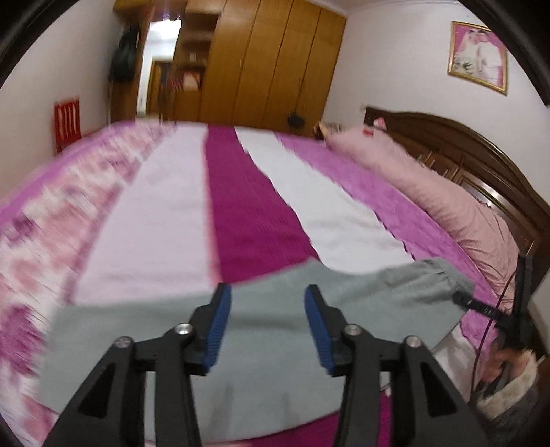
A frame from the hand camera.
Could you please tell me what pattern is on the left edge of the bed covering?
A pink and purple floral pattern
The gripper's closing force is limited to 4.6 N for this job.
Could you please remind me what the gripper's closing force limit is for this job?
The closing force is limited to 4.6 N.
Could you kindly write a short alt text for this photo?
A gripper reaches over a grey-green garment lying on a bed with a purple, white and floral cover.
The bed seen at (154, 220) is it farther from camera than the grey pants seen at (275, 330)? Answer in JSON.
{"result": true}
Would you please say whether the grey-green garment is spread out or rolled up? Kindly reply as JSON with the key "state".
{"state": "spread out"}
